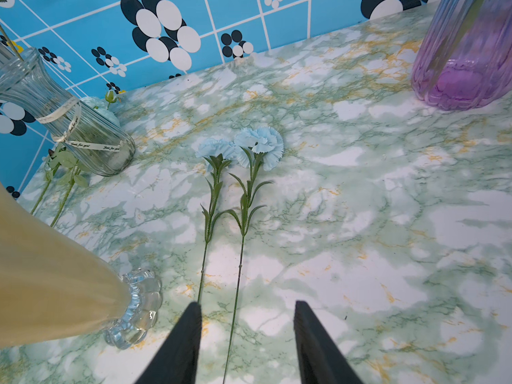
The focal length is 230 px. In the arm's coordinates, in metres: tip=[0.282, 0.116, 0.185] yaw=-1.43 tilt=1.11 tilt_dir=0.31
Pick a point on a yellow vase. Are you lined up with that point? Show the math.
Yellow vase: pixel (3, 284)
Going straight down, the gripper lands at: (298, 342)
Gap right in the image ≈ -0.180 m
Gap up in the image ≈ 0.025 m
Image right, in the arm's axes = (cos(yaw), sin(yaw)) = (cos(-1.43), sin(-1.43)) = (0.140, -0.990)
Image up, in the arm's axes = (-sin(yaw), cos(yaw)) = (0.990, 0.140)
Move = gap right × image right + gap up × image up = -0.180 × (0.140, -0.990) + 0.025 × (0.990, 0.140) = (0.000, 0.182) m
Goal = tip + move = (0.282, 0.116) + (0.000, 0.182) = (0.282, 0.298) m
Distance to move = √(0.000² + 0.182²) = 0.182 m
Lined up (within 0.02 m)? 0.182 ≥ 0.02, so no
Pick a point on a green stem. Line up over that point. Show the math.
Green stem: pixel (243, 236)
Going straight down, the gripper lands at: (298, 342)
Gap right in the image ≈ -0.054 m
Gap up in the image ≈ 0.107 m
Image right, in the arm's axes = (cos(yaw), sin(yaw)) = (cos(-1.43), sin(-1.43)) = (0.140, -0.990)
Image up, in the arm's axes = (-sin(yaw), cos(yaw)) = (0.990, 0.140)
Move = gap right × image right + gap up × image up = -0.054 × (0.140, -0.990) + 0.107 × (0.990, 0.140) = (0.098, 0.068) m
Goal = tip + move = (0.282, 0.116) + (0.098, 0.068) = (0.380, 0.184) m
Distance to move = √(0.098² + 0.068²) = 0.119 m
Lined up already (within 0.02 m)? 0.119 ≥ 0.02, so no
